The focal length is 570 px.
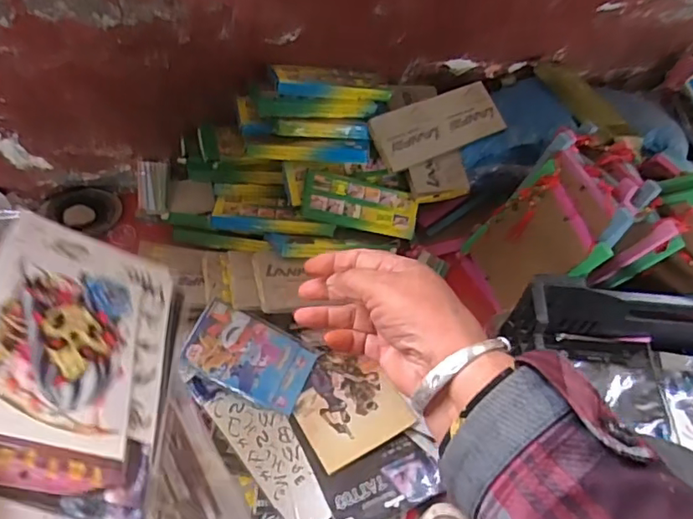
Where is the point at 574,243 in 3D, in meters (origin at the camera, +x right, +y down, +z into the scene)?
(0.303, -0.022, 0.762)

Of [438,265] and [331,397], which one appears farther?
[438,265]

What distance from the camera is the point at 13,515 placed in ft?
1.210

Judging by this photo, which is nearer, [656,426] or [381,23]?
[656,426]

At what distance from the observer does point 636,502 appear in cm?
25.9

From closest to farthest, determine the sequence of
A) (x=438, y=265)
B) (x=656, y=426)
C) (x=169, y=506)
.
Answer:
(x=169, y=506), (x=656, y=426), (x=438, y=265)

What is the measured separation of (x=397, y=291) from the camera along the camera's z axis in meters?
0.328

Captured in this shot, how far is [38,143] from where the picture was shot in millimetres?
889

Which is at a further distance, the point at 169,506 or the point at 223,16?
the point at 223,16

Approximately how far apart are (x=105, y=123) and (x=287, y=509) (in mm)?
637

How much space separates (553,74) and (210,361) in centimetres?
72.0

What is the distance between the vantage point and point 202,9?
0.764 metres

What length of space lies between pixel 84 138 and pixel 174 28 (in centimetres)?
25.7

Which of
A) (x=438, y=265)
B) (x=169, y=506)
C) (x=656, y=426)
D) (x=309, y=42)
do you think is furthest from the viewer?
(x=438, y=265)

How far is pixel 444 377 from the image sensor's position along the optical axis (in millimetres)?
303

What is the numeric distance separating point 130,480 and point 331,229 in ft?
1.642

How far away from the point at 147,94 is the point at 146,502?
63.8 cm

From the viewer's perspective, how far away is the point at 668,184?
2.452ft

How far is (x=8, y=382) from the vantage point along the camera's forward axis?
421 mm

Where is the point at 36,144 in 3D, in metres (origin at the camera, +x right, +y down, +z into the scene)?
(-0.481, -0.179, 0.890)

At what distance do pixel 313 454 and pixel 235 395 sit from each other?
13.5 centimetres

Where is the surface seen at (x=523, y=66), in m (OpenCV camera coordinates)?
(0.313, -0.341, 1.015)

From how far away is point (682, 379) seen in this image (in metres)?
0.807
